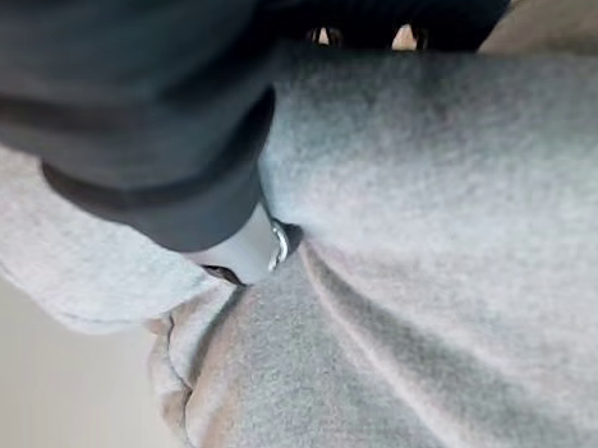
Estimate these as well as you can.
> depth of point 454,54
3.3 in.
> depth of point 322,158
3.5 in.
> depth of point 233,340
5.1 in.
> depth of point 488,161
3.2 in.
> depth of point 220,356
5.2 in.
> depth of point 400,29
3.3 in.
